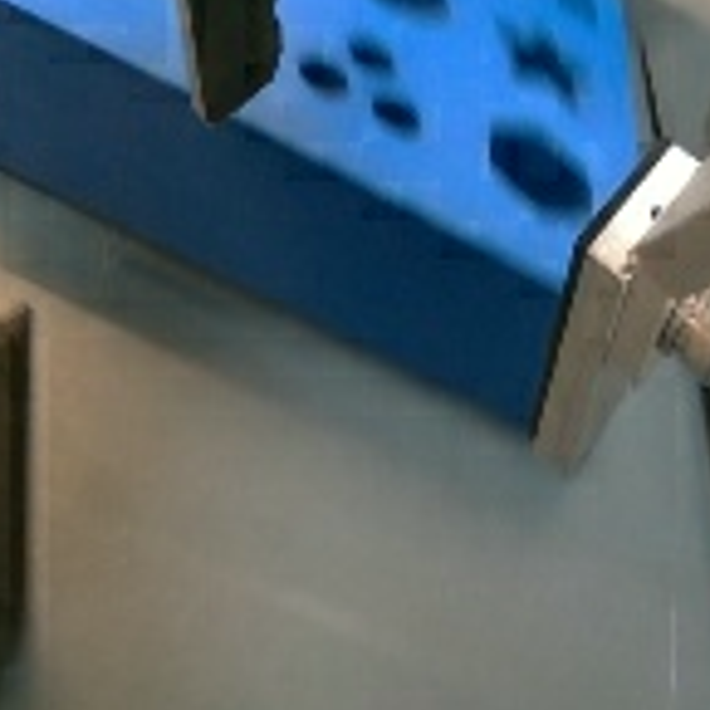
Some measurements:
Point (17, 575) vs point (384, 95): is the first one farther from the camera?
no

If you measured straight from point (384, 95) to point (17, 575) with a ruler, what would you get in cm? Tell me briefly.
Looks like 16.8 centimetres.

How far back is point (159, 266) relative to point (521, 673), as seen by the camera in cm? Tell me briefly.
About 4.3 centimetres further away.

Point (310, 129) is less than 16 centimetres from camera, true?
no

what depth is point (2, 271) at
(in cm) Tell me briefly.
Close to 24.0 centimetres.

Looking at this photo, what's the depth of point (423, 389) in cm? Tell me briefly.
26.9 centimetres or so.

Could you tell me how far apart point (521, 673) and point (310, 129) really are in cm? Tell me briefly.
About 13.9 centimetres apart.

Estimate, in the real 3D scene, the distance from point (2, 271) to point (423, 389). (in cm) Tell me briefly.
Estimated: 14.1 centimetres.

